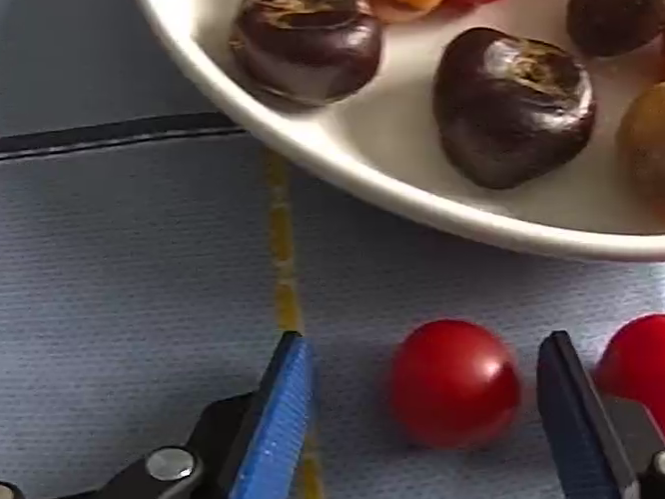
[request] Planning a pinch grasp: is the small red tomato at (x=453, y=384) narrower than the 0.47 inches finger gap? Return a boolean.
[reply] False
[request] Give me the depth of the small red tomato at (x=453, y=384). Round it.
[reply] 11 centimetres.
